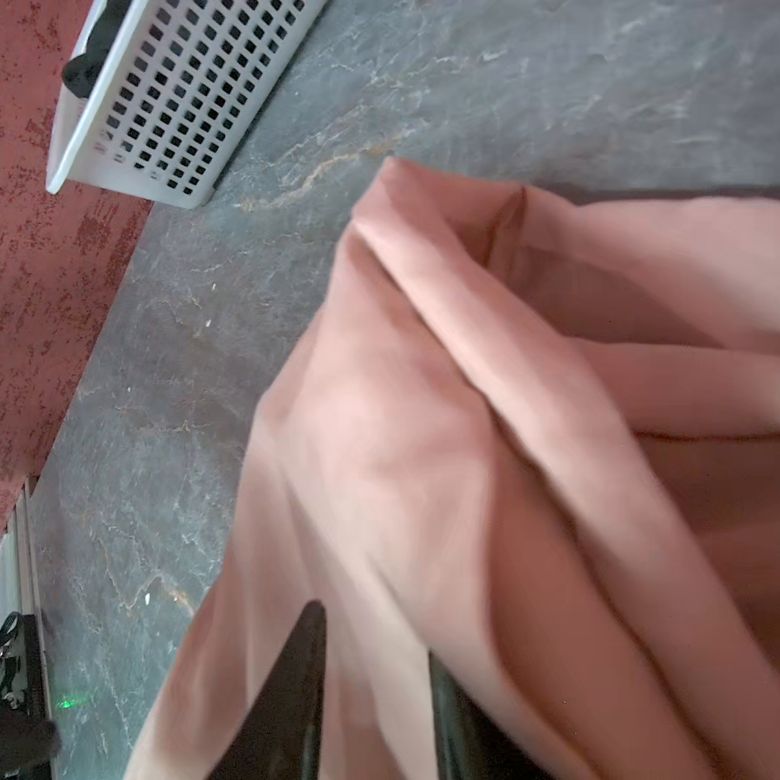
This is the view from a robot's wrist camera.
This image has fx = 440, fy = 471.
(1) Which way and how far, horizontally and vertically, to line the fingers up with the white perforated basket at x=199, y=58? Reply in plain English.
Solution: Pointing the fingers straight at the white perforated basket at x=199, y=58 calls for a shift of 0.114 meters left and 0.136 meters up.
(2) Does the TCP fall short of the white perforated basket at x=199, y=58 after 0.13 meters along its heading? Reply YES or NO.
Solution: YES.
